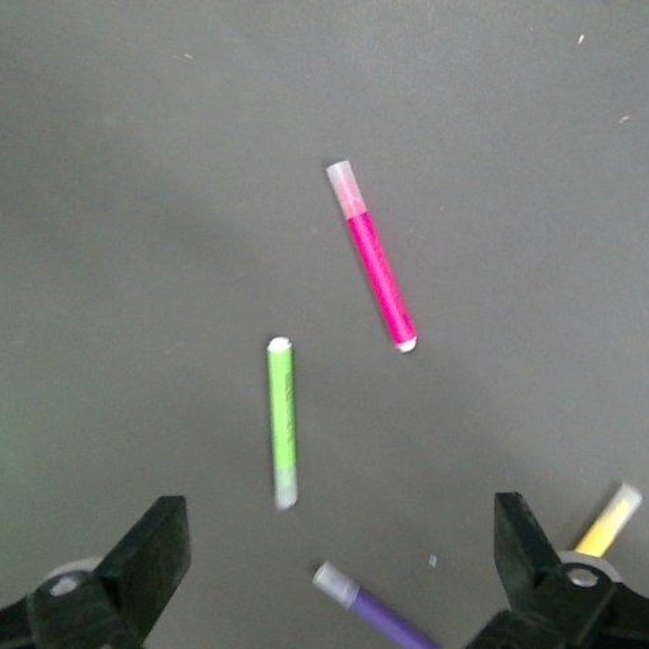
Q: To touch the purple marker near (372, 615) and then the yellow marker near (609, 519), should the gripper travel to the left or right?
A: right
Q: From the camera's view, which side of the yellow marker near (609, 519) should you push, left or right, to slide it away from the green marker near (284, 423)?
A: left
